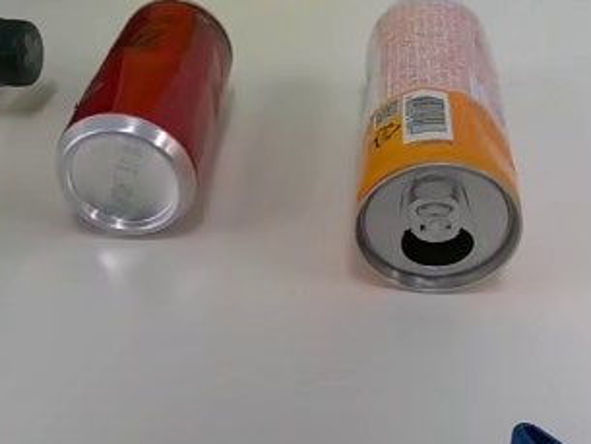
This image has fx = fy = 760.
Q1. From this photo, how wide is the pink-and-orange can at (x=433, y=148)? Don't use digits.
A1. Five centimetres

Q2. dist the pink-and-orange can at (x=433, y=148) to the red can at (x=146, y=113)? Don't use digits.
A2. Ten centimetres

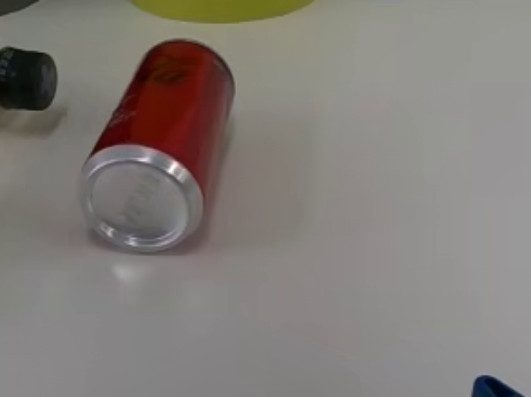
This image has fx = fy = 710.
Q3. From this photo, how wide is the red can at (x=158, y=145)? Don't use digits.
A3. Five centimetres

